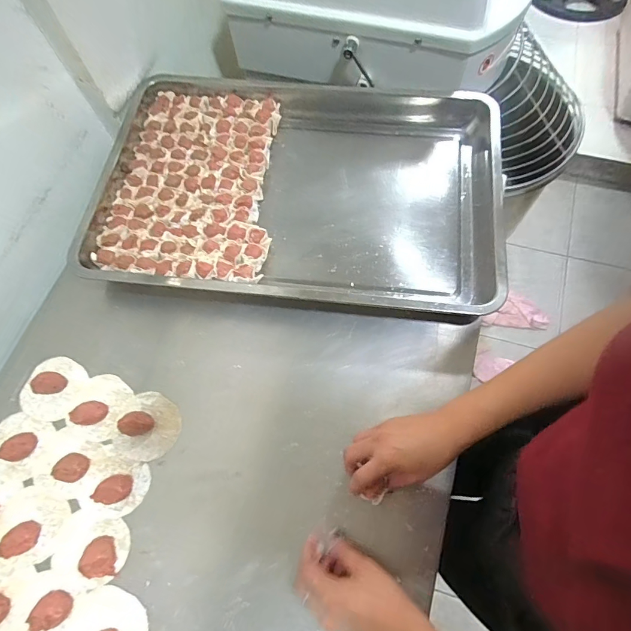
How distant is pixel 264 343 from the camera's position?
53.7 centimetres

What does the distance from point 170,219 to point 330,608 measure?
52.8 centimetres

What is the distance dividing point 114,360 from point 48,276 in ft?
0.635

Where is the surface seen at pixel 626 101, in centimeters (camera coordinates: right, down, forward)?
(109.3, -74.8, 138.2)

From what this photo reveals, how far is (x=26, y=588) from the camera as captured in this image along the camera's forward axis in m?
0.438

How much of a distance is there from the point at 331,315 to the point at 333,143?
314 mm

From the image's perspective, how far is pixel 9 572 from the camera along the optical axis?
17.60 inches

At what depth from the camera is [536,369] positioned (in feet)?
1.183

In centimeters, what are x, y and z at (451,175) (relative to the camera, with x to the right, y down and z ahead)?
(21.2, -21.7, 61.8)

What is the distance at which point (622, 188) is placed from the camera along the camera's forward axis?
1459 millimetres

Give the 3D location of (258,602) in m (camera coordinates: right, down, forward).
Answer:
(-0.060, 0.310, 0.419)

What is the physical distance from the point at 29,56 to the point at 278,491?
64.4cm

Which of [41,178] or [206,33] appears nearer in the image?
[41,178]

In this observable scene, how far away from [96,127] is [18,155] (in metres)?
0.132

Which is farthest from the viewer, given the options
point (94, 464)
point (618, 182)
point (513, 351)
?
point (618, 182)

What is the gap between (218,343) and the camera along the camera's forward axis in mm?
540

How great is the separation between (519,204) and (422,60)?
1.200ft

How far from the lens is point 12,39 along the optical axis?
53.3 centimetres

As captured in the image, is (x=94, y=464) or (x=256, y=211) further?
(x=256, y=211)

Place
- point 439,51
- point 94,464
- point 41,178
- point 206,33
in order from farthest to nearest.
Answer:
point 206,33, point 439,51, point 41,178, point 94,464

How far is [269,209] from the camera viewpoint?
0.633 metres

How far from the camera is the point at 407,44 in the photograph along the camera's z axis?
0.670 metres

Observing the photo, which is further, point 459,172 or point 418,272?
point 459,172
